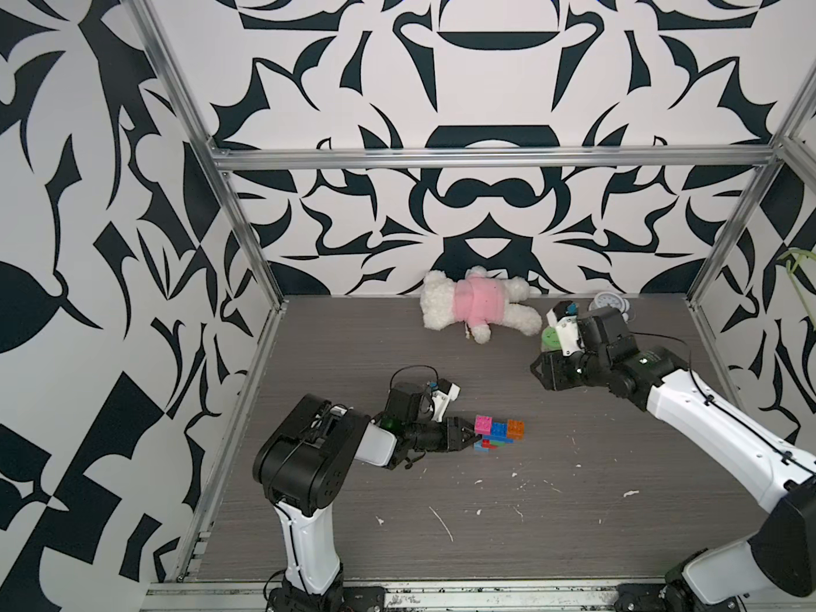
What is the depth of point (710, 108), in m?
0.89
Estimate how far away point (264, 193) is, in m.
1.02
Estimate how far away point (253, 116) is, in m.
0.89
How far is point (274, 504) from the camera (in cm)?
54.1
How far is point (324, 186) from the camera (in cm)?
101.8
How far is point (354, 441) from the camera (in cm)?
54.7
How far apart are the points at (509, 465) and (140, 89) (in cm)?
96.7
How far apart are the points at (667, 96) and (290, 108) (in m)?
0.74
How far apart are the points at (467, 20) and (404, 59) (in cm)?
13.1
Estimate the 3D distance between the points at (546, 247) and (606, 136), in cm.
30.3
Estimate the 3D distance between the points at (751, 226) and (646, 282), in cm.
28.0
